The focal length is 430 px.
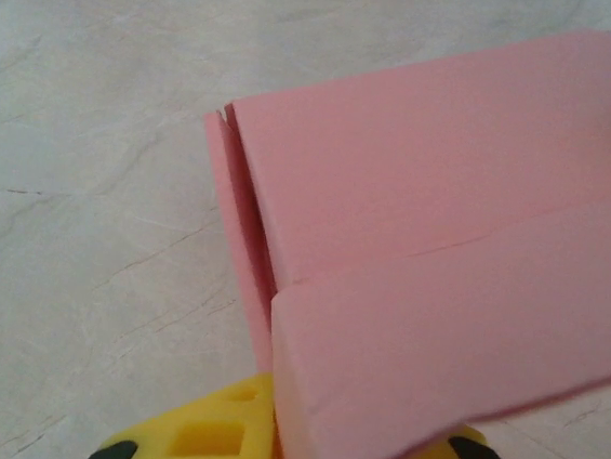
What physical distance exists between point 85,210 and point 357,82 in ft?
0.413

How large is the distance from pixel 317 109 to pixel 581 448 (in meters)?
0.127

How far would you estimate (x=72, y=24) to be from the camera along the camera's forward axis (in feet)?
0.911

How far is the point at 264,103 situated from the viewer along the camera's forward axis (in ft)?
0.477

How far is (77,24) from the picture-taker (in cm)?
27.7

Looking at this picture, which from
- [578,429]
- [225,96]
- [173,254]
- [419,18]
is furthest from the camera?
[419,18]

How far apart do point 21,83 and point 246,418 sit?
0.849 ft

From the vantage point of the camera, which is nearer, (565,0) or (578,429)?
(578,429)

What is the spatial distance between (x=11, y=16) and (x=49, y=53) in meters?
0.067

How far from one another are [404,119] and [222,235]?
83mm

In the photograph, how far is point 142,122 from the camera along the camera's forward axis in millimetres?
214

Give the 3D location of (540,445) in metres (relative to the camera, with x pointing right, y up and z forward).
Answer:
(0.067, -0.062, 0.123)

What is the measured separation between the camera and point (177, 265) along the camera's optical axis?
163 millimetres

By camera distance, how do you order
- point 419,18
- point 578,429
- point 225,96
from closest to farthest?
point 578,429, point 225,96, point 419,18

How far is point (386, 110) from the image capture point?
13.4cm

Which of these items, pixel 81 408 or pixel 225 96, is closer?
pixel 81 408

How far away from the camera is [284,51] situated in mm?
247

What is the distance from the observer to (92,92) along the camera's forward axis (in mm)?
232

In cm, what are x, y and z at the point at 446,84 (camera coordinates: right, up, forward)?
(4.7, 4.8, 14.4)

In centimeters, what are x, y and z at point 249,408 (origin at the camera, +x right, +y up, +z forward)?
(-1.0, -3.1, 7.3)

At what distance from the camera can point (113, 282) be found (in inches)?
6.28

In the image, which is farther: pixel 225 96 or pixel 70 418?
pixel 225 96

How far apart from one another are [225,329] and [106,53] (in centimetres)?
20.2
